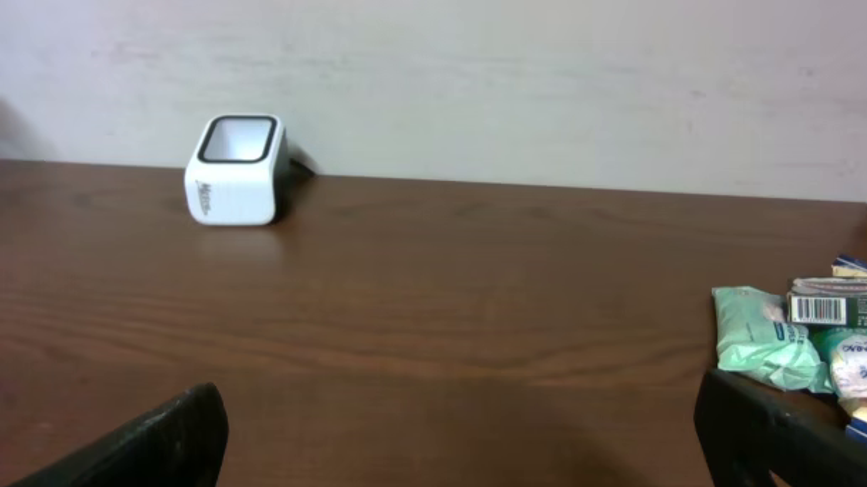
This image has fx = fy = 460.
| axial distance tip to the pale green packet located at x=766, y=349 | 19.2 cm |
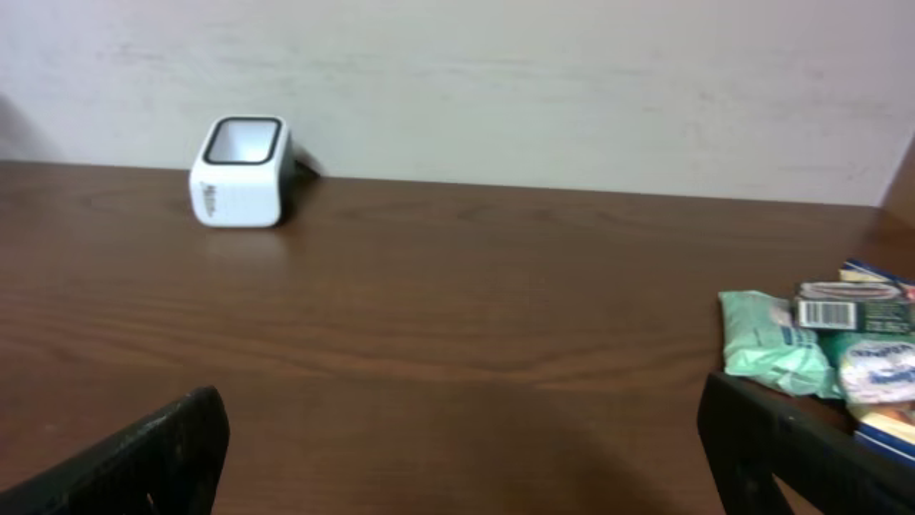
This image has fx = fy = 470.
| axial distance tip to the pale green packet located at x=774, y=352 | 19.2 cm |
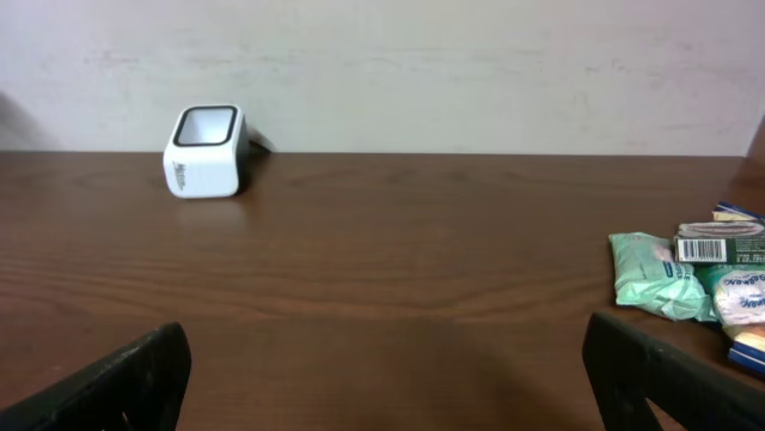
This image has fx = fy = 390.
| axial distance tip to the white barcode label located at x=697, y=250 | 21.4 cm |
